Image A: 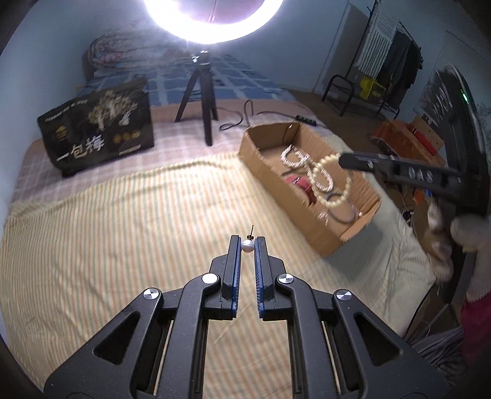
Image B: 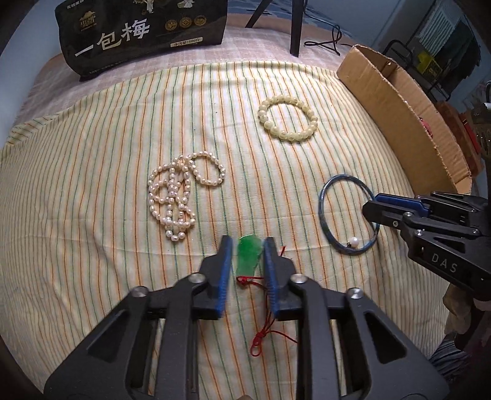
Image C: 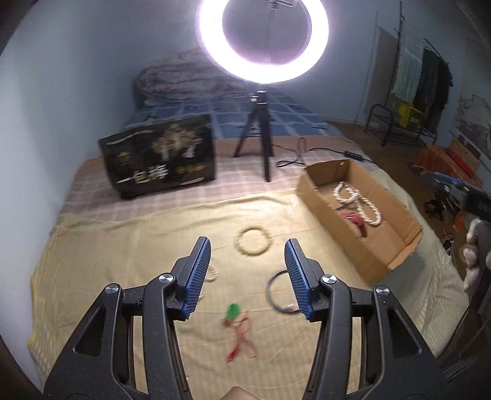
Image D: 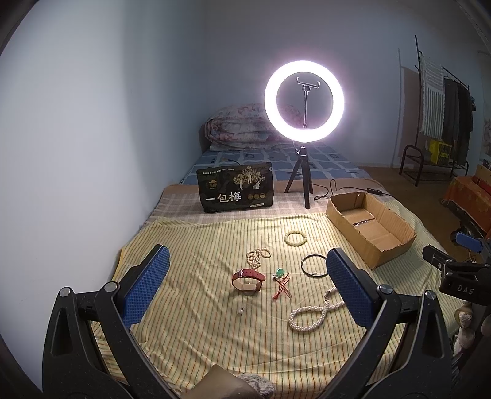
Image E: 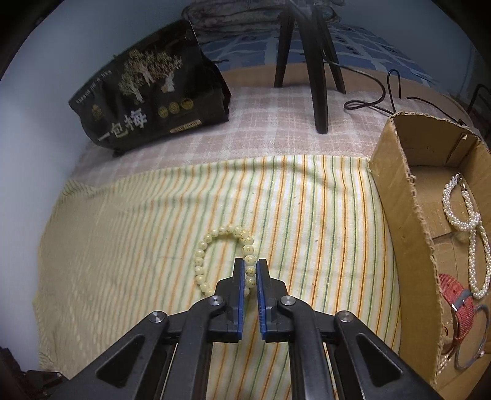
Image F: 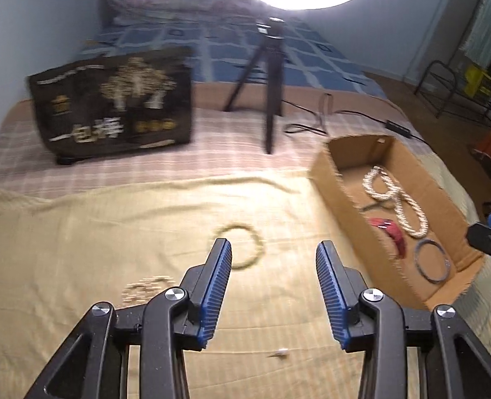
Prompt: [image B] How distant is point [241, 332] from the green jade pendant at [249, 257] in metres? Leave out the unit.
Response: 0.05

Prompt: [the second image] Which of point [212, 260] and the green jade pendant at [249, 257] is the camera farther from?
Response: green jade pendant at [249, 257]

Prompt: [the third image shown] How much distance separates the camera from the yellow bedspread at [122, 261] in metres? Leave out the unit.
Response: 0.25

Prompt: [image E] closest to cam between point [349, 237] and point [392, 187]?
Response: point [392, 187]

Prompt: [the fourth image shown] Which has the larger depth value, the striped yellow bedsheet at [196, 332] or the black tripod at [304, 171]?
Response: black tripod

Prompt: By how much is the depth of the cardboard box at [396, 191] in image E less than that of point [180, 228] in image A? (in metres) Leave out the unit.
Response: 0.16

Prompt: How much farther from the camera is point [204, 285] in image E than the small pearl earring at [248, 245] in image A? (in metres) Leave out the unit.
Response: 0.02

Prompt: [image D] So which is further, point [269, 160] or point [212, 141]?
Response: point [212, 141]

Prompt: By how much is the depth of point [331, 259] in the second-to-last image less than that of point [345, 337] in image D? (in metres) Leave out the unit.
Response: 0.10

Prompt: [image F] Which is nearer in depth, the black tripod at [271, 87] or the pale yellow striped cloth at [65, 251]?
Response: pale yellow striped cloth

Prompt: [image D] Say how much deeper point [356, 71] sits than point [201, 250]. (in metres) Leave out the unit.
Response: 0.98

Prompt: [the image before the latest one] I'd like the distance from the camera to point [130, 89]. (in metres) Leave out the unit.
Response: 0.17

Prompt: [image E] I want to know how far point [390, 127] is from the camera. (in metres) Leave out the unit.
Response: 0.10

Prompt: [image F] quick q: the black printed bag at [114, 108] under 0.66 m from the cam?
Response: yes

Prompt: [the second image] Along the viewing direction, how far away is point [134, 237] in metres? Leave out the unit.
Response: 0.11

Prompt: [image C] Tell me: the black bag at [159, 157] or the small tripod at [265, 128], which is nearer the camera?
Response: black bag

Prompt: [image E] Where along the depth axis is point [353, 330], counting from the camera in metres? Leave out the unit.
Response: 0.05

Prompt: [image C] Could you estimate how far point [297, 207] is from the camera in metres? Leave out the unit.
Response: 0.37

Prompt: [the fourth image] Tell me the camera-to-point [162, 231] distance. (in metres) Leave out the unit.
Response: 0.52

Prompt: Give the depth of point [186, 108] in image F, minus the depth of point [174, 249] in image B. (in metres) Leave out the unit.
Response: 0.21

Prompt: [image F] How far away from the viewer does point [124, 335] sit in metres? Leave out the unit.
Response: 0.07

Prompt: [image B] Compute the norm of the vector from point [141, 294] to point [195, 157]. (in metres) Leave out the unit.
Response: 0.10

